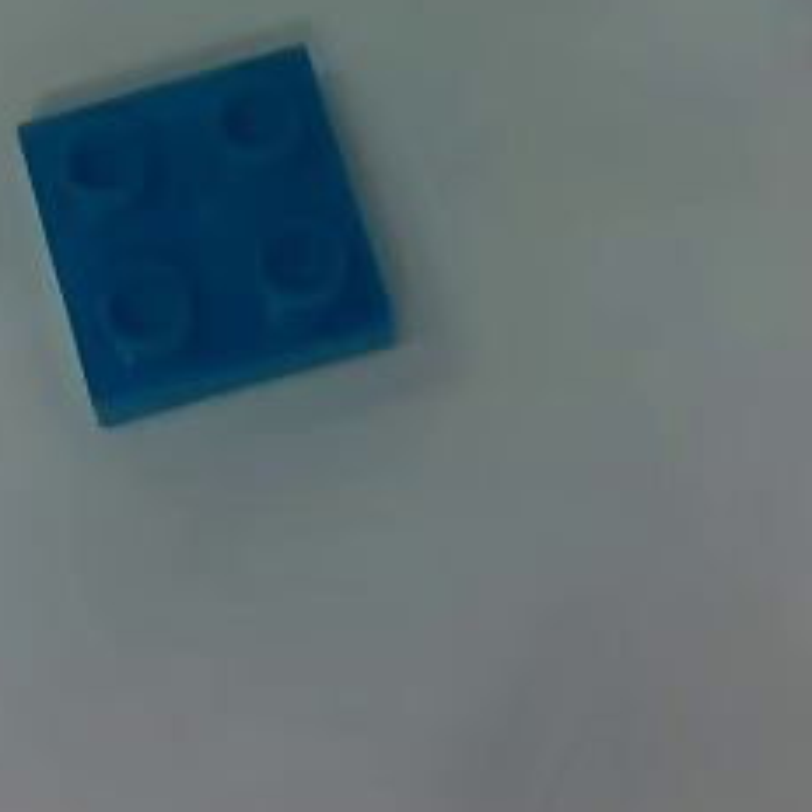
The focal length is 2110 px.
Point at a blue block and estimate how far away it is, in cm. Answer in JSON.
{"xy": [194, 197], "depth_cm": 21.6}
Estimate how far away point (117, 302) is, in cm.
21.2
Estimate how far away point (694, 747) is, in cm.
20.2
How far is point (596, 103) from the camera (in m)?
0.22
